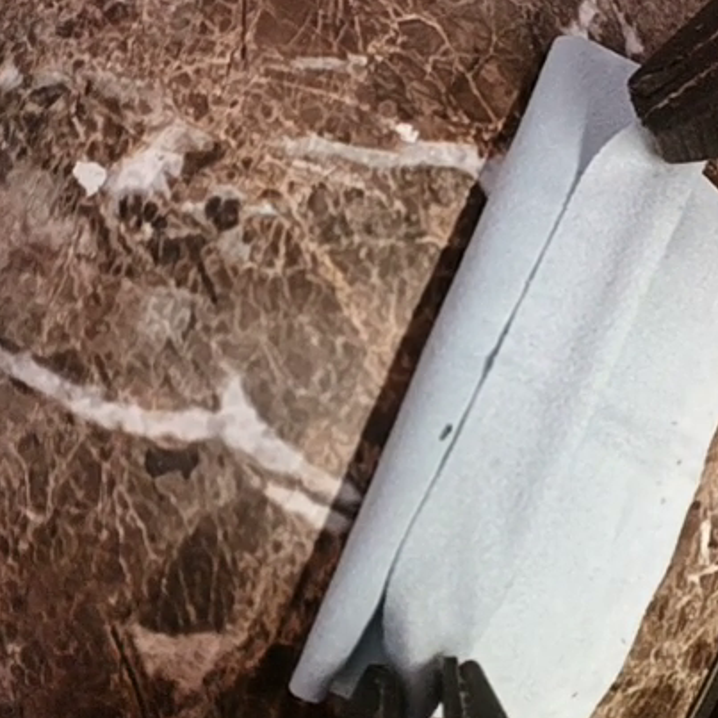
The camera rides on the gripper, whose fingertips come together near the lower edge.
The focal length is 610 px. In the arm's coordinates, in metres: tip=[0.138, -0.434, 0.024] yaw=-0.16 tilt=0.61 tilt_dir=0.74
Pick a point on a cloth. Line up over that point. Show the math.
Cloth: pixel (567, 432)
Where the gripper would land: (417, 680)
Offset right in the image: about 0.030 m
Offset up in the image: about 0.042 m
Image right, in the arm's axes = (cos(yaw), sin(yaw)) = (cos(-0.16), sin(-0.16)) = (0.987, -0.159)
Image up, in the arm's axes = (-sin(yaw), cos(yaw)) = (0.159, 0.987)
Move = offset right * image right + offset up * image up = 0.030 * (0.987, -0.159) + 0.042 * (0.159, 0.987) = (0.036, 0.037) m
Target = tip + move = (0.138, -0.434) + (0.036, 0.037) = (0.174, -0.397) m
Distance to move = sqrt(0.036^2 + 0.037^2) = 0.052 m
Lined up already (within 0.02 m)? 0.052 >= 0.02, so no
